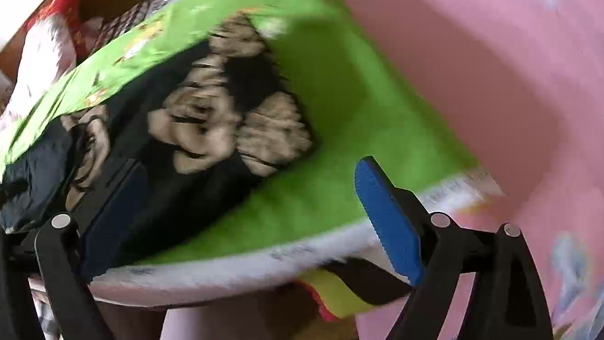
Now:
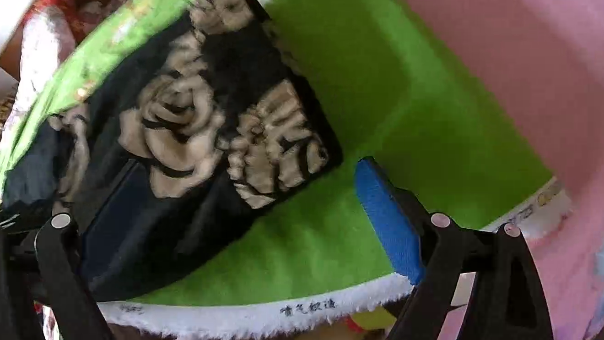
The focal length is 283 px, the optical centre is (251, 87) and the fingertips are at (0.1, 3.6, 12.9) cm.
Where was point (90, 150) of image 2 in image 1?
[111, 143]
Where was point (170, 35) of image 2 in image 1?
[193, 56]
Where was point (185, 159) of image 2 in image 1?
[203, 145]
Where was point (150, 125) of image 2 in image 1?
[179, 120]
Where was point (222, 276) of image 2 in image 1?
[223, 234]
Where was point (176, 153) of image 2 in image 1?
[196, 141]
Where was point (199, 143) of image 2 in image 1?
[215, 133]
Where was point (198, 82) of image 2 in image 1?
[217, 91]
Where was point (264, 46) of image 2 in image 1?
[266, 68]
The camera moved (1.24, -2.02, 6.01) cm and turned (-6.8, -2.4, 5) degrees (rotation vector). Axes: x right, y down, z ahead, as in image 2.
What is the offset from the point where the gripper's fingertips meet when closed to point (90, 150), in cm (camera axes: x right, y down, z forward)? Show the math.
Same point in image 1: (111, 143)
Lens distortion: too large to triangulate
Estimated depth ≈ 23.1 cm
Right of the camera ≈ -15.2 cm
Down from the camera ≈ 6.0 cm
From the fingertips = (right, down, depth) - fingertips = (-15.2, 6.0, 23.1) - (0.1, 3.6, 12.9) = (-15.3, 2.4, 10.2) cm
Would closing now pinch that exact spot? no
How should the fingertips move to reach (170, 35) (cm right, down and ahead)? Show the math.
Same point in image 1: (193, 56)
Lens distortion: small
Corrected for the turn = (193, 56) rotated by (6.8, 2.4, -5) degrees = (200, 27)
Parallax in x = 200 - 170 = 30 px
Pixels from centre = 200 - 251 = -51 px
Depth = (focal length * move right - pixels from centre * move ahead) / parallax = (283 * 1.24 - (-51) * 6.01) / 30 = (350.92 - (-306.51)) / 30 = 657.43 / 30 = 21.9 cm
Right of the camera ≈ -6.5 cm
Down from the camera ≈ -4.2 cm
From the fingertips = (right, down, depth) - fingertips = (-6.5, -4.2, 21.9) - (0.1, 3.6, 12.9) = (-6.6, -7.8, 9.0) cm
Would closing now pinch that exact spot? no
